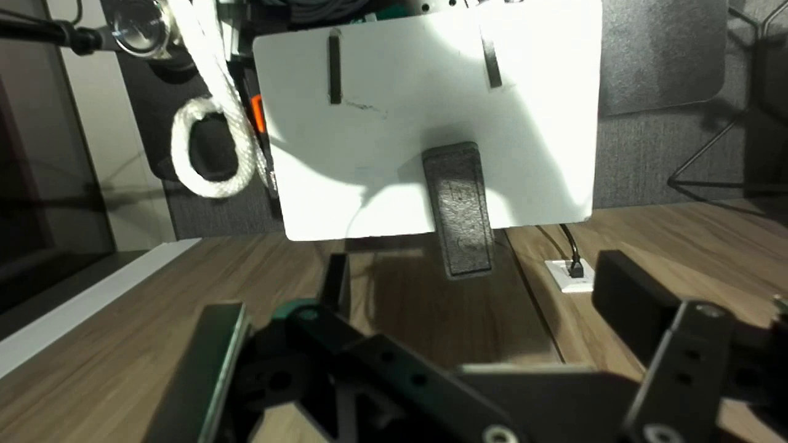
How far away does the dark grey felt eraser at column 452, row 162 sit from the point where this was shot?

around 39 centimeters

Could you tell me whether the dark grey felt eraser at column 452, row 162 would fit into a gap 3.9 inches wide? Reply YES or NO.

YES

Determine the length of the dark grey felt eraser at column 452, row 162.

around 12 centimeters

